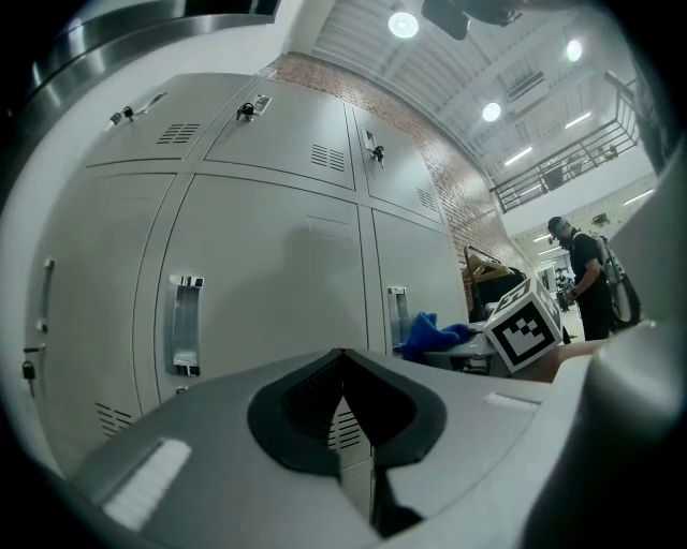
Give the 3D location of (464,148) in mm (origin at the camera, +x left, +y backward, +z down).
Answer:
(-3388, -3274, -3523)

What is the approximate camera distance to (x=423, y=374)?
0.221ft

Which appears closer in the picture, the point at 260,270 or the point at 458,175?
the point at 260,270

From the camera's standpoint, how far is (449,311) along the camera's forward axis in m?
0.319

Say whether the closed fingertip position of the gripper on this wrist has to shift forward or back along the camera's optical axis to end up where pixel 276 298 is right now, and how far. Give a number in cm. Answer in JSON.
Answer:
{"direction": "forward", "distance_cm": 7.0}

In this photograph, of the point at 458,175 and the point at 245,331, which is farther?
the point at 458,175

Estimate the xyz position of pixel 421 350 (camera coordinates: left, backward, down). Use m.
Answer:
(-0.116, -0.217, 0.117)

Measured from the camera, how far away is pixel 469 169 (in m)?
3.125

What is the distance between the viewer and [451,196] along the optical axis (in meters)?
2.038

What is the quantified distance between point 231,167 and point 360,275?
0.257 metres

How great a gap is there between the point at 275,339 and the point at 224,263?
10.5 cm

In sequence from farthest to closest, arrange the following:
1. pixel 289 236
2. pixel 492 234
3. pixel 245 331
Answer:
pixel 492 234 → pixel 289 236 → pixel 245 331

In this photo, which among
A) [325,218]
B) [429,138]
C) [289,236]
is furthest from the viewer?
[429,138]

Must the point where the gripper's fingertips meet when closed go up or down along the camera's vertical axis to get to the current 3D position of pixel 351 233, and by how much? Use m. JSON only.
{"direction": "up", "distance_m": 0.116}

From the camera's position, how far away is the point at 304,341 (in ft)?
0.593

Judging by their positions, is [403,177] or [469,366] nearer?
[469,366]

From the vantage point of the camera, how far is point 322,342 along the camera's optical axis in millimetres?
190

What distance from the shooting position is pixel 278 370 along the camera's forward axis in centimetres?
7.4

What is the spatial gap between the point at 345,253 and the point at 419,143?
3075 mm

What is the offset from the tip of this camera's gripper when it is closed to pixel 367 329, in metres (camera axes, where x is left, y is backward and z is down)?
(-0.025, -0.112, 0.028)

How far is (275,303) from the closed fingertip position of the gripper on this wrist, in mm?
112

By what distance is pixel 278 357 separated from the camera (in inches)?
6.43

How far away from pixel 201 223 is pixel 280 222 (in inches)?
4.05

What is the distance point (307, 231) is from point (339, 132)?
30.5 cm

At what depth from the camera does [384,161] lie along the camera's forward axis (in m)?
0.365

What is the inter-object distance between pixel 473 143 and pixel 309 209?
5.756 meters

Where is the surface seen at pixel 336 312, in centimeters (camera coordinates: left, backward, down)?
(1.0, -20.8, 5.2)
